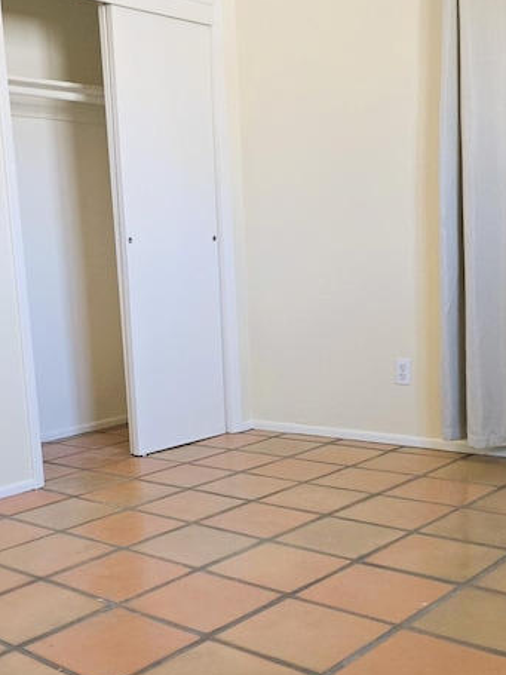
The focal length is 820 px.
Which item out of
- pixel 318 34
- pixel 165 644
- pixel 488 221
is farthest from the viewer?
pixel 318 34

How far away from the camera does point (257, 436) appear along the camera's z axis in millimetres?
3845

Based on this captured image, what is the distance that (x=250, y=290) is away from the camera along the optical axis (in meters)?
3.96

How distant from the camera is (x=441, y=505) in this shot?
8.61 ft

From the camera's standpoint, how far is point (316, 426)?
3795 millimetres

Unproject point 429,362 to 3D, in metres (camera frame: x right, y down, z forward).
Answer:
(0.71, 0.11, 3.42)

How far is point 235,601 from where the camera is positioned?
1905 mm

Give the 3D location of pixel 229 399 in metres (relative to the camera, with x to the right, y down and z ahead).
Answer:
(-0.12, 0.30, 3.92)

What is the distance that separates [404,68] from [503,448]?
1.53 metres

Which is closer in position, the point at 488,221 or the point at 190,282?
the point at 488,221

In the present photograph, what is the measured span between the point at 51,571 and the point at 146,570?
26 centimetres

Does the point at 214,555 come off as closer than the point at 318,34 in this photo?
Yes

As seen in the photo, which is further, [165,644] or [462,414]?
[462,414]

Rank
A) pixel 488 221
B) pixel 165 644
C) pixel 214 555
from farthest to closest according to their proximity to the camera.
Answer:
pixel 488 221 > pixel 214 555 > pixel 165 644

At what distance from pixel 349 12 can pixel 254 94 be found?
554 mm

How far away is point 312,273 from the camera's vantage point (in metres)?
3.73

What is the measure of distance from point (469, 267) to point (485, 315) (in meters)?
0.18

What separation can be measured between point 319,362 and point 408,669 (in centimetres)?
225

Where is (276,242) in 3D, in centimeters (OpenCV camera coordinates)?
(10, -43, 385)

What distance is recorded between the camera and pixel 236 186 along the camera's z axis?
12.9 feet

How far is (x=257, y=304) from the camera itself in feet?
13.0

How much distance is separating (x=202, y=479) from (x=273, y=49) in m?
1.96

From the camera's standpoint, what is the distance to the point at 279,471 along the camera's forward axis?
10.4ft
